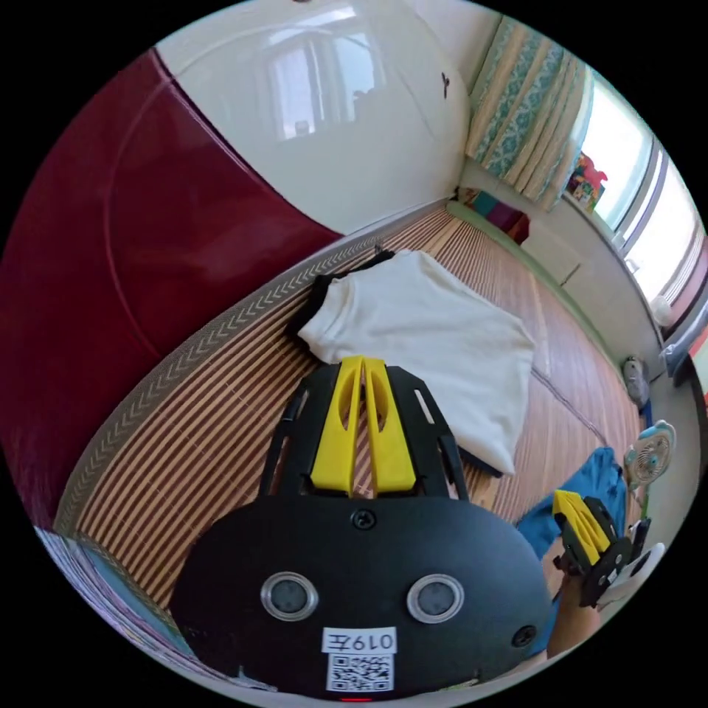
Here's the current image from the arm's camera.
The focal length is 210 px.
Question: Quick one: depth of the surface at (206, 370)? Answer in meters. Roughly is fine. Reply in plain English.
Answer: The distance between the lens and the surface at (206, 370) is 0.22 meters.

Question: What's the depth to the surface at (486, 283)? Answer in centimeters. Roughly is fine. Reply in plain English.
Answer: Measured from the camera, the surface at (486, 283) is 52 centimeters away.

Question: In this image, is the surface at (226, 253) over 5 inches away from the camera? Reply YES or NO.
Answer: YES

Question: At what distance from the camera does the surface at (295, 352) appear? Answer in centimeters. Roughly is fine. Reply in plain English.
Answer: The distance from the camera to the surface at (295, 352) is 27 centimeters.

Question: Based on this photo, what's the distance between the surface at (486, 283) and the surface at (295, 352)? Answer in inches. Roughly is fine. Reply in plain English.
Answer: The estimated distance from the surface at (295, 352) to the surface at (486, 283) is 23 inches.

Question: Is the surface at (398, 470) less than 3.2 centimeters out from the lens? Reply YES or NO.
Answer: NO

